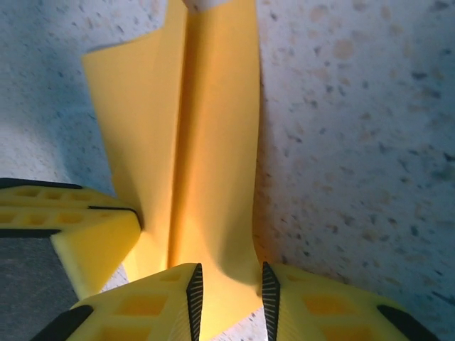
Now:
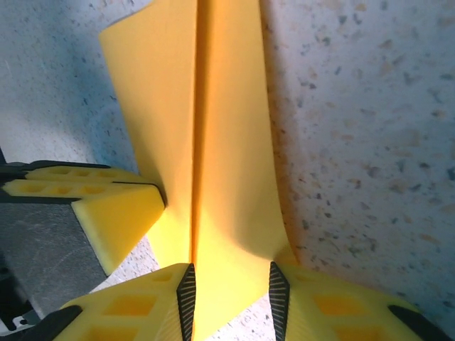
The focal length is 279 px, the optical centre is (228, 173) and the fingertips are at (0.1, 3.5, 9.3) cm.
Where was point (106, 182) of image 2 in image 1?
[82, 207]
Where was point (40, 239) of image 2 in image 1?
[11, 275]
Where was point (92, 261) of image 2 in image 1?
[68, 294]
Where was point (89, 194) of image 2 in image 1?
[66, 224]
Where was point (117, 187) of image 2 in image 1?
[95, 214]
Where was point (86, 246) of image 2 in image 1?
[63, 279]
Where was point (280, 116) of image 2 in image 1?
[266, 161]
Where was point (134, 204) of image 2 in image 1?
[113, 233]
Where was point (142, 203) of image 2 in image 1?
[121, 231]
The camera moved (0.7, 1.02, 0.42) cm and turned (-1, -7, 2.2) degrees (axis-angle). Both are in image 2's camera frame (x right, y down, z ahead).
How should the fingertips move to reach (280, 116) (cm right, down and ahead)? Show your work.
In image 1: (266, 161)
Lens distortion: small
Corrected for the turn = (266, 161) rotated by (1, 7, -2.2) degrees = (301, 154)
Shift in y = 154 − 116 = 38 px
Pixels from centre = 154 − 173 = -19 px
Depth = (focal length × move down − pixels from centre × move ahead) ÷ shift = (279 × 1.02 − (-19) × 0.42) ÷ 38 = (284.58 − (-7.98)) ÷ 38 = 292.56 ÷ 38 = 7.7 cm
Right of the camera = (x − centre x) × depth ÷ focal length = (280 − 228) × 7.7 ÷ 279 = 1.4 cm
Down from the camera = (y − centre y) × depth ÷ focal length = (116 − 173) × 7.7 ÷ 279 = -1.6 cm
Offset = (right, down, depth) − fingertips = (1.4, -1.6, 7.7) − (0.1, 3.5, 9.3) = (1.3, -5.1, -1.6) cm
If I closed now, would that point be between the fingertips? no
